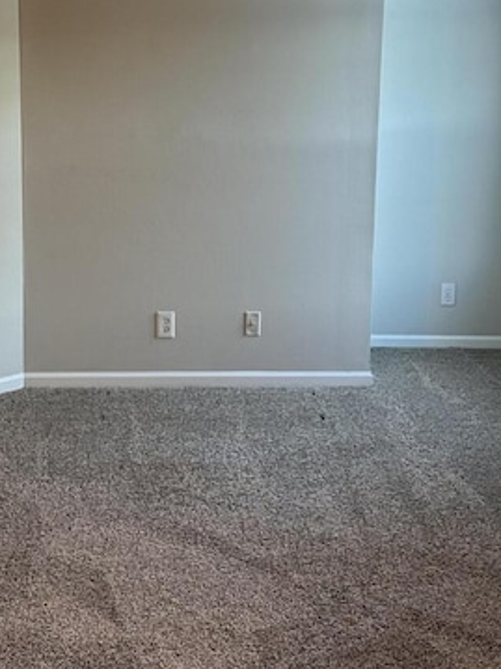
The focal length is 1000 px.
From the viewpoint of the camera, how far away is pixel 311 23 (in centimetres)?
450

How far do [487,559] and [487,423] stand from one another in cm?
128

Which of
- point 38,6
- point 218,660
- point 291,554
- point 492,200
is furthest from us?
point 492,200

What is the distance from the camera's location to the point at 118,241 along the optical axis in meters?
4.73

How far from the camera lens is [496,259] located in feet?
18.0

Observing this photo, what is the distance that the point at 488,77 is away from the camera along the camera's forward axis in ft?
17.1

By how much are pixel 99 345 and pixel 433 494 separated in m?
1.87

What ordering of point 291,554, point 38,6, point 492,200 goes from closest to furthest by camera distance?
1. point 291,554
2. point 38,6
3. point 492,200

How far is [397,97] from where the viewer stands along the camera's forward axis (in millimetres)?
5213

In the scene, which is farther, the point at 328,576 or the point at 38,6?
the point at 38,6

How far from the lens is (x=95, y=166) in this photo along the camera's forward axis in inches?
183

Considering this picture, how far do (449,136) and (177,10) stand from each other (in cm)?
168

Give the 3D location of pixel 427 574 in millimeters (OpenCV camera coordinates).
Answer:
(545, 731, 3135)

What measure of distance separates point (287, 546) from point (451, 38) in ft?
10.1

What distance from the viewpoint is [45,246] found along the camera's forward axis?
4724mm

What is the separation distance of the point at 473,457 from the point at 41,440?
176 centimetres

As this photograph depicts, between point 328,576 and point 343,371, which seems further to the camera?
point 343,371

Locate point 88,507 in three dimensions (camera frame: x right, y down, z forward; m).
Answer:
(-0.57, 0.60, 3.57)

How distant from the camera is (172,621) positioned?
2868 mm

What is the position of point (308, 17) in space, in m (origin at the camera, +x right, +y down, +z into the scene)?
(0.27, -1.46, 4.50)

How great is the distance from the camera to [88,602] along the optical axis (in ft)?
9.70

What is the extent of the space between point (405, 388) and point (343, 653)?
7.56ft
